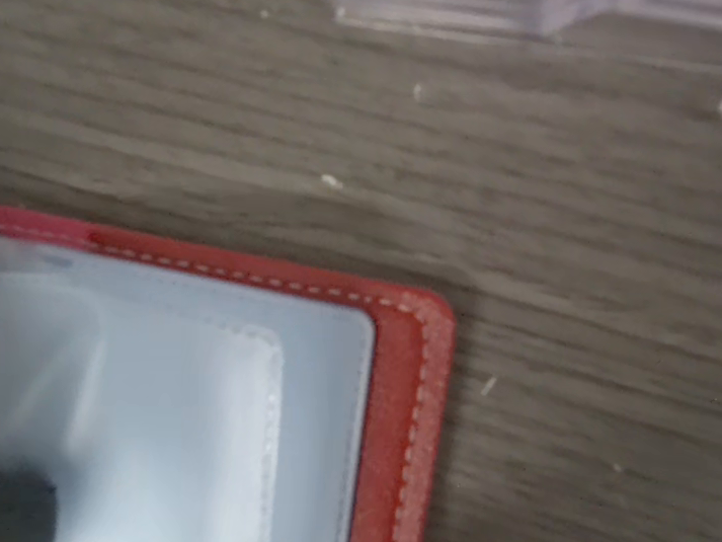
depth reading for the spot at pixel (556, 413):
9.7 centimetres
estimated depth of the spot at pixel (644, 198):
9.1 centimetres
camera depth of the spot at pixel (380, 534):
10.1 centimetres
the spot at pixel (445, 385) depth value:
9.9 centimetres
